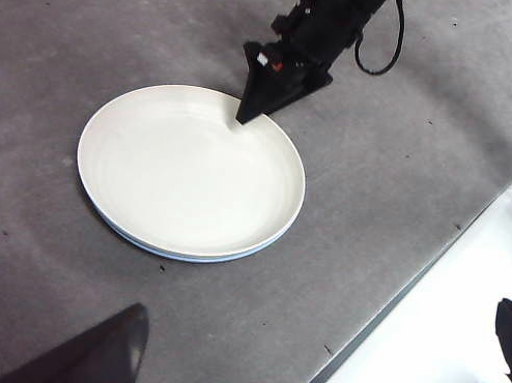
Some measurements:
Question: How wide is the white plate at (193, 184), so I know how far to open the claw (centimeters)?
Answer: 21 cm

